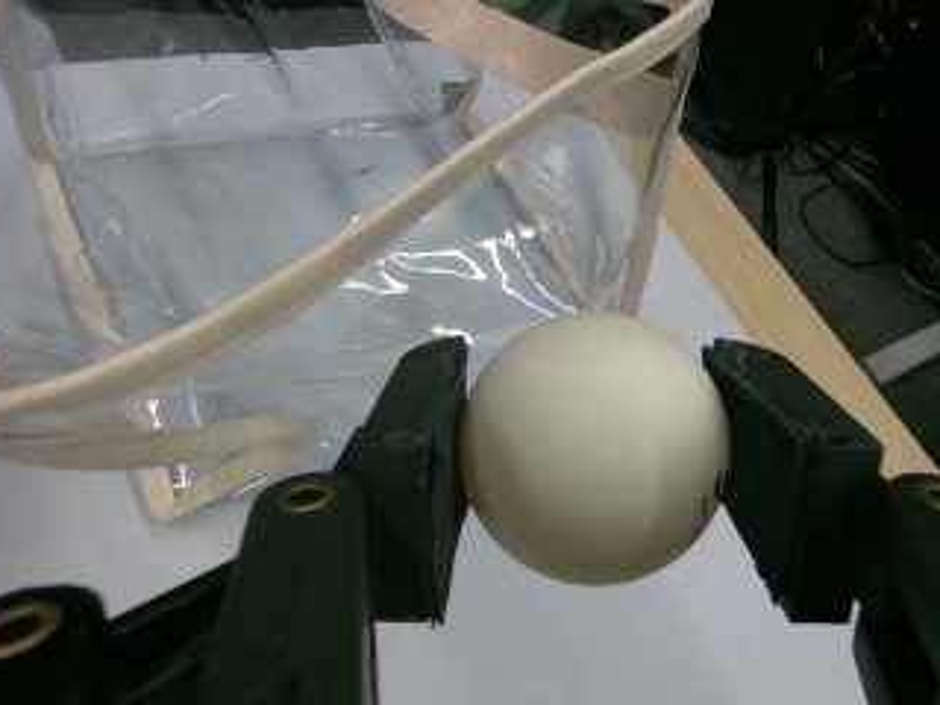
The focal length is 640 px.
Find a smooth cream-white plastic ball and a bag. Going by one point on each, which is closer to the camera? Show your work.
Smooth cream-white plastic ball: at (594, 421), depth ≈ 8.2 cm
Bag: at (274, 192), depth ≈ 35.6 cm
Compare the depths: 8.2 < 35.6
Closer: smooth cream-white plastic ball
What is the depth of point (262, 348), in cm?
30.9
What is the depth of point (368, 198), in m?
0.38
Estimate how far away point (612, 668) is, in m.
0.28
